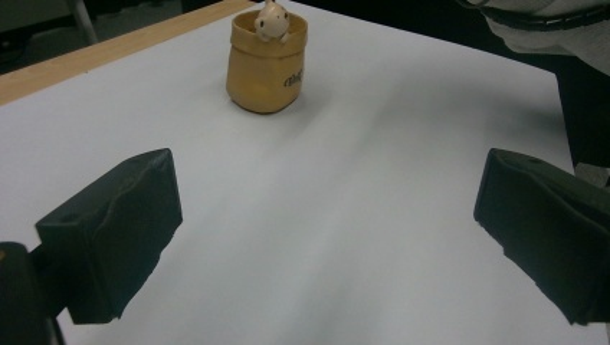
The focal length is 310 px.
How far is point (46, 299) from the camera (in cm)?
4.8
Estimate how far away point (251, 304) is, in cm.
18.2
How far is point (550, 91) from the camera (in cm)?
43.8
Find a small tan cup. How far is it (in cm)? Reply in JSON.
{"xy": [265, 62], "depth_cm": 28.6}
